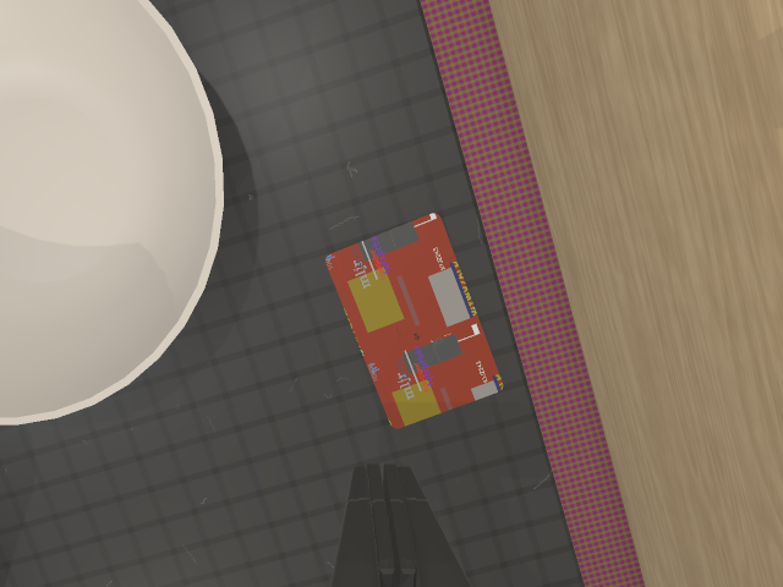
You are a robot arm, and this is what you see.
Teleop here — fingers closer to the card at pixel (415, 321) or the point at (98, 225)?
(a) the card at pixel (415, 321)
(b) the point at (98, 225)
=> a
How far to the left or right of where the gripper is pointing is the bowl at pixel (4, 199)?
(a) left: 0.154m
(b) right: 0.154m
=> a
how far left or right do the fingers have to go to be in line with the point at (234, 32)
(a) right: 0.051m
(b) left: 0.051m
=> b
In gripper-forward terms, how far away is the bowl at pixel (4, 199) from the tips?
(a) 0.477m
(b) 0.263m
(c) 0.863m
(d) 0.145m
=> d
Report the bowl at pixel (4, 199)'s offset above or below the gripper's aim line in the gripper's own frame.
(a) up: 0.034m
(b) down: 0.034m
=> a
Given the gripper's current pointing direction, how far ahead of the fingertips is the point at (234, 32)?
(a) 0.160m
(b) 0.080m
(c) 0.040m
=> a
